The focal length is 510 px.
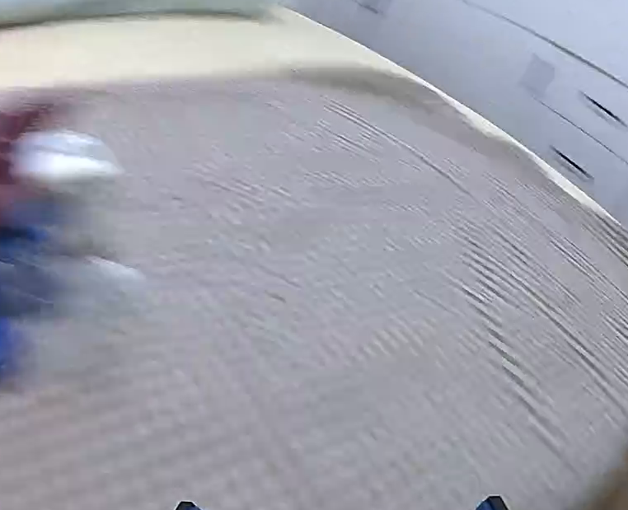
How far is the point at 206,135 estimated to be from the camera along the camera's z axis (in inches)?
22.94

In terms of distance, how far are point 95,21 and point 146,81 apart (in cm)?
52.8

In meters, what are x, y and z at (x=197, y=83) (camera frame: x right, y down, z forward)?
(-0.175, -0.270, 0.743)

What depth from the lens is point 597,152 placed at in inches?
52.97

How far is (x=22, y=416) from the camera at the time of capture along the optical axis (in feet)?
0.746

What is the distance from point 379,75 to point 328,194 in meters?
0.522

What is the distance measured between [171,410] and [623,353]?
46.4cm

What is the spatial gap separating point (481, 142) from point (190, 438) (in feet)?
2.637

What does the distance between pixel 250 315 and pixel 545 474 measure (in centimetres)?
23.1

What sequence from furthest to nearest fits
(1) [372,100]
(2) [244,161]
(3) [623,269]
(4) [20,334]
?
(1) [372,100] → (3) [623,269] → (2) [244,161] → (4) [20,334]

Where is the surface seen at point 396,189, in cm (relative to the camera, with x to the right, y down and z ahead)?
(9.7, -8.1, 60.4)

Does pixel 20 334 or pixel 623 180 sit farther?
pixel 623 180

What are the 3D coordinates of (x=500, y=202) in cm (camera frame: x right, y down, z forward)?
(26.0, -8.4, 69.3)

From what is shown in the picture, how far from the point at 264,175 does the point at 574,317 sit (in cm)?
35.9

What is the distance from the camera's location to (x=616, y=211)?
51.87 inches

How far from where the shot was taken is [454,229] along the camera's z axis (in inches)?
22.17

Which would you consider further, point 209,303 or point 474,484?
point 209,303

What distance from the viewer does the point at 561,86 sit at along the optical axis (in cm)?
139.7

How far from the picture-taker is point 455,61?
1.690 metres

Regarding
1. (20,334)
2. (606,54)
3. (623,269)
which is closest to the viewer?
(20,334)

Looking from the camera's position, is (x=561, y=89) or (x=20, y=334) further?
(x=561, y=89)

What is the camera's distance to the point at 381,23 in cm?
194.6

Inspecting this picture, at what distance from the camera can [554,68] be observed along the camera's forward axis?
4.614 feet
